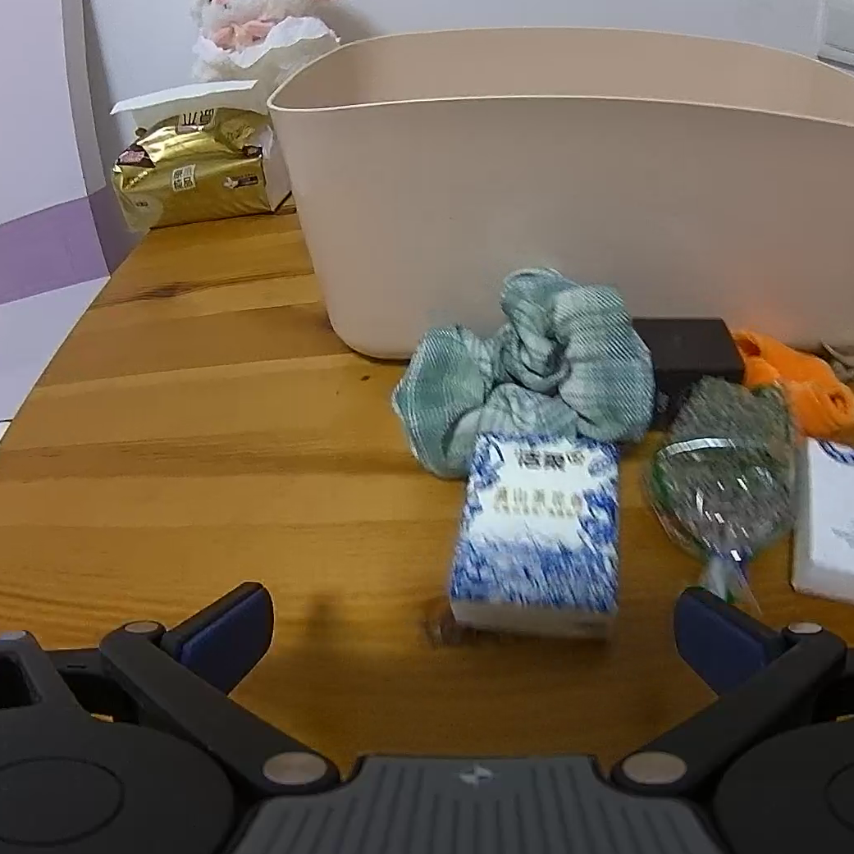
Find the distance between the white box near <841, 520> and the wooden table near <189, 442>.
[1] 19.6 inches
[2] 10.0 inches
2
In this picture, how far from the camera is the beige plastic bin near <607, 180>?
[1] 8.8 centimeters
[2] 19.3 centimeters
2
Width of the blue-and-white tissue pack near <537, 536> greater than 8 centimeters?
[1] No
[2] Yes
1
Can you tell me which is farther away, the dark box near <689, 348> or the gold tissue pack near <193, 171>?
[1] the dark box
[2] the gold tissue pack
2
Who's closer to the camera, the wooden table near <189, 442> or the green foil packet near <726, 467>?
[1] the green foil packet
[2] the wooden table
1
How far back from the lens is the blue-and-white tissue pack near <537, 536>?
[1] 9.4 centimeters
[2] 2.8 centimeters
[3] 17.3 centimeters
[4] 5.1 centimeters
3
